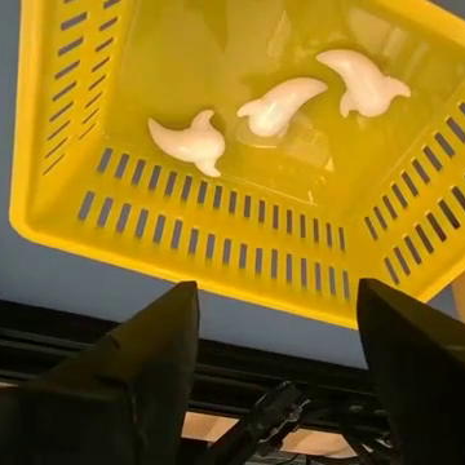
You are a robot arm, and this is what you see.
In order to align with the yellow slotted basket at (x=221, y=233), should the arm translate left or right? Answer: left
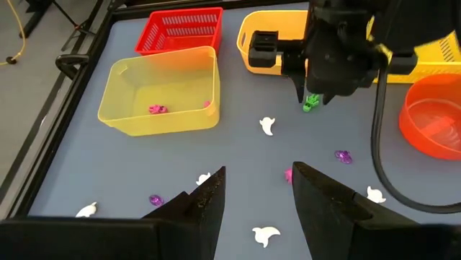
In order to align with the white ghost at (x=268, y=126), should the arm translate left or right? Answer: right
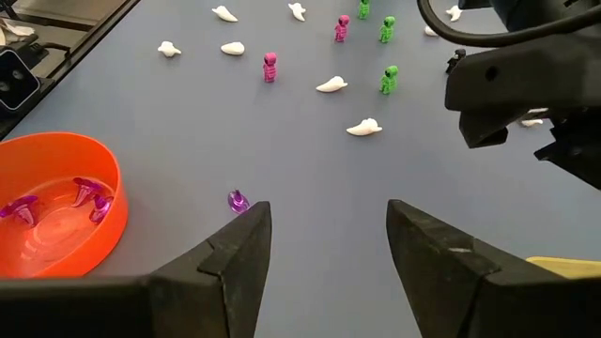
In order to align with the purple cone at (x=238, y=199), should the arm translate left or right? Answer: left
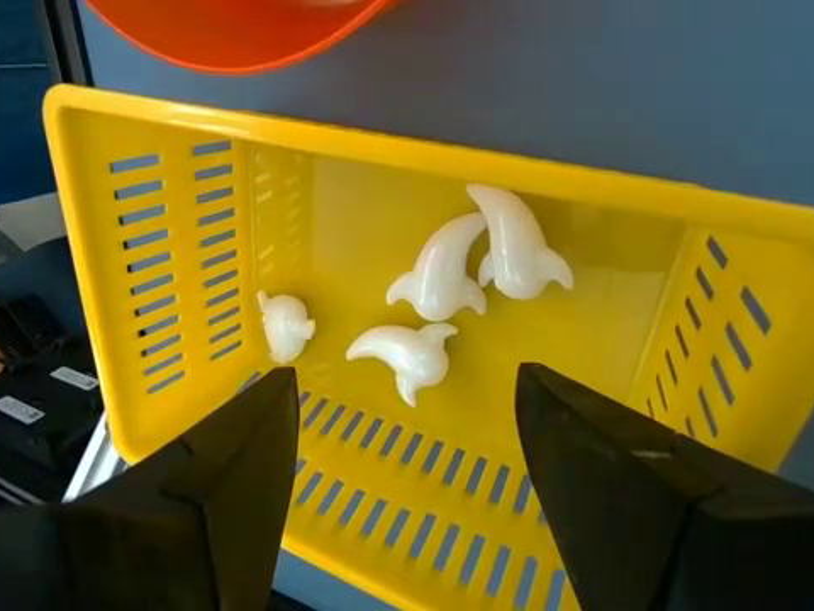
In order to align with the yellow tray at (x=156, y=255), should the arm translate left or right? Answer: left
